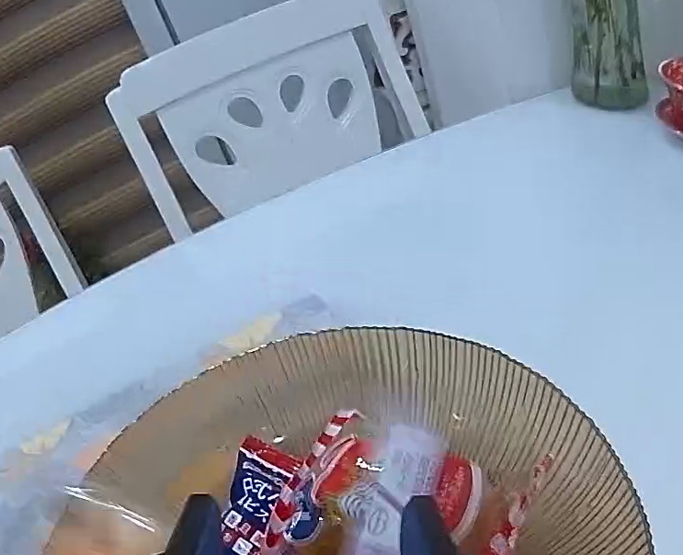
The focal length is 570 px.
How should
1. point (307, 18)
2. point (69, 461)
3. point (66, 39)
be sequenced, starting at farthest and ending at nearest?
point (66, 39) > point (307, 18) > point (69, 461)

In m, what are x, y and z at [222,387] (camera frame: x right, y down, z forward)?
(-0.062, 0.057, 0.290)

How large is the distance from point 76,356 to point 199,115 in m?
0.342

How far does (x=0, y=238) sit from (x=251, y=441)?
59.9 cm

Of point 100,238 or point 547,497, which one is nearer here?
point 547,497

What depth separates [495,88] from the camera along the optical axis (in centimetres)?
67.2

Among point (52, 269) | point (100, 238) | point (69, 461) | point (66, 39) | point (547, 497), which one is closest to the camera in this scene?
point (547, 497)

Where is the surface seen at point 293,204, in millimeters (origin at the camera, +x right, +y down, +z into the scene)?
(-48, -76, 581)

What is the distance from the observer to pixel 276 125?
2.323ft

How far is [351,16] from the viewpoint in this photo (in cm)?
68.8

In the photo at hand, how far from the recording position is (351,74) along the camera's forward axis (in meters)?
0.718

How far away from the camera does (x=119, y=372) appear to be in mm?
448

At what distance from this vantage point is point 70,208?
65.60 inches

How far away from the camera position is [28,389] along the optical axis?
47.1cm

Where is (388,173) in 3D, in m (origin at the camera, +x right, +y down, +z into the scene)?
(0.049, -0.108, 0.580)

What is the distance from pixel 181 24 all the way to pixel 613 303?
931 mm

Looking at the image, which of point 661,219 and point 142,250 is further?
point 142,250

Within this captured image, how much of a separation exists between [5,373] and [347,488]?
456mm

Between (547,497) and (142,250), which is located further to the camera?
(142,250)

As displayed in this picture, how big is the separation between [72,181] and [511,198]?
5.015 feet

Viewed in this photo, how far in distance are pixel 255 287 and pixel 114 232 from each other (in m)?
1.446

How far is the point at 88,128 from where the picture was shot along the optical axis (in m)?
1.577

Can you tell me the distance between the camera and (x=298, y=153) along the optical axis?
72.4 centimetres
